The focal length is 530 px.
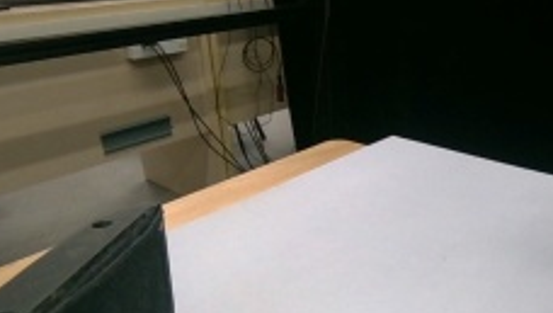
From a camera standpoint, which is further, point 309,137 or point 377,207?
point 309,137

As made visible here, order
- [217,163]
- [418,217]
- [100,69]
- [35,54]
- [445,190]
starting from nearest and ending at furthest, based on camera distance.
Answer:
[418,217], [445,190], [35,54], [100,69], [217,163]

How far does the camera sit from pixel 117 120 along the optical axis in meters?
1.58

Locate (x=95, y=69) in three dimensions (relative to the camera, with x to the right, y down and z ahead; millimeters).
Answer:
(-469, -229, 1506)

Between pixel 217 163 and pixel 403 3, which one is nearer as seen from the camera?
pixel 403 3

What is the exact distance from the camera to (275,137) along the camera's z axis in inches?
97.29

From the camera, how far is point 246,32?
175.9 cm

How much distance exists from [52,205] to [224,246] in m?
1.83

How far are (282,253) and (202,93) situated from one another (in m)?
1.33

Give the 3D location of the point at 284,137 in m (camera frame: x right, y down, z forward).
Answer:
(0.048, -0.087, 2.453)

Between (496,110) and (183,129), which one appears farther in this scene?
(183,129)

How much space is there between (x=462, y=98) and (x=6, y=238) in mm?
1531

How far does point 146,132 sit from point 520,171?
1.28 metres

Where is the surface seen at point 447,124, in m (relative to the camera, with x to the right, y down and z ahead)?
(0.449, -0.084, 1.338)

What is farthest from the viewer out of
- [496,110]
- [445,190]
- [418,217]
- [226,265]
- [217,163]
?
[217,163]

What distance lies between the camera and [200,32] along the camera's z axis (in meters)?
1.29

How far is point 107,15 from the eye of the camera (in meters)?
1.45

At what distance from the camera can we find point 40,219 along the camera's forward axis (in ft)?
6.56

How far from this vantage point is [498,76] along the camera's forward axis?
1.17 m

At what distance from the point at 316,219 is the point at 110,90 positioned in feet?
3.88

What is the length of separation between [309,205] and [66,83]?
1.13 meters

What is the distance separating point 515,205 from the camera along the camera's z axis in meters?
0.47

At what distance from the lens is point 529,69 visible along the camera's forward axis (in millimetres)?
1093
